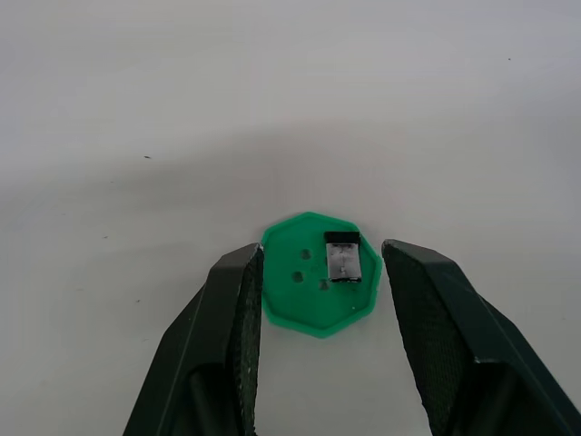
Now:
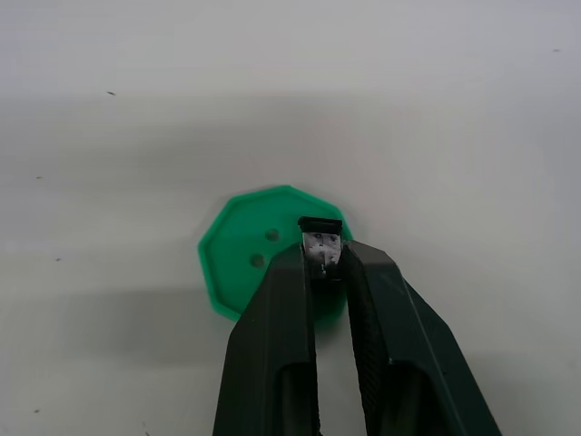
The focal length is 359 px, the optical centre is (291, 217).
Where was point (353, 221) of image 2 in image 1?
[369, 233]
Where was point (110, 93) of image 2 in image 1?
[145, 153]
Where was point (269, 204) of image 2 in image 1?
[298, 229]
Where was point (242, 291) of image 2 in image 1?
[291, 302]
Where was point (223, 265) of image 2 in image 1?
[271, 284]
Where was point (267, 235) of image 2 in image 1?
[301, 255]
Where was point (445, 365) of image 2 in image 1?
on the gripper
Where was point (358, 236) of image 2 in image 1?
[375, 245]
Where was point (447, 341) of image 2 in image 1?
on the gripper
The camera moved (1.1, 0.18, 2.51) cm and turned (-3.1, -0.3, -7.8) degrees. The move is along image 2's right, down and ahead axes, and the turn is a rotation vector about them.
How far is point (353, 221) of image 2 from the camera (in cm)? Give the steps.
In image 1: (369, 233)
Lens distortion: small
With the camera's turn undone = (369, 233) rotated by (3.1, 0.3, 7.8) degrees = (369, 224)
Disparity in x = 369 - 353 = 16 px
Pixels from centre = 369 - 291 = 78 px
Depth = (focal length · move right - pixels from centre · move ahead) / disparity = (359 · 1.1 - 78 · 2.51) / 16 = (394.9 - 195.78) / 16 = 199.12 / 16 = 12.4 cm
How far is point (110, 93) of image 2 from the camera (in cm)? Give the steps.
In image 1: (145, 153)
Lens distortion: small
With the camera's turn undone = (145, 153) rotated by (3.1, 0.3, 7.8) degrees = (157, 114)
Disparity in x = 157 - 110 = 47 px
Pixels from centre = 157 - 291 = -134 px
Depth = (focal length · move right - pixels from centre · move ahead) / disparity = (359 · 1.1 - (-134) · 2.51) / 47 = (394.9 - (-336.34)) / 47 = 731.24 / 47 = 15.6 cm
